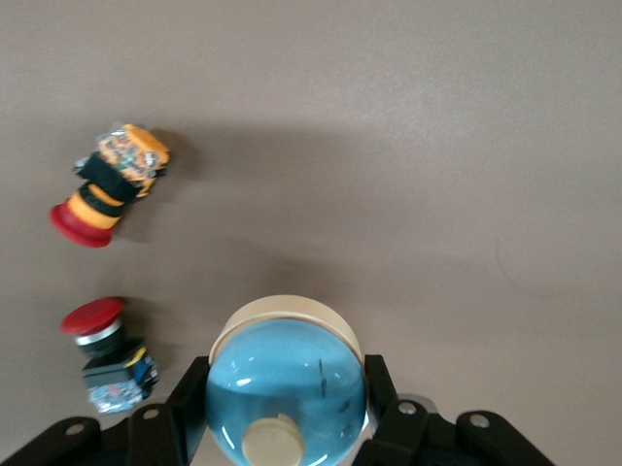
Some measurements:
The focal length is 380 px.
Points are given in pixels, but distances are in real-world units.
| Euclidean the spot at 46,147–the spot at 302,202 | 17.2 cm |
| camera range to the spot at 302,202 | 25.0 cm |
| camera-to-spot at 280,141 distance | 24.0 cm |
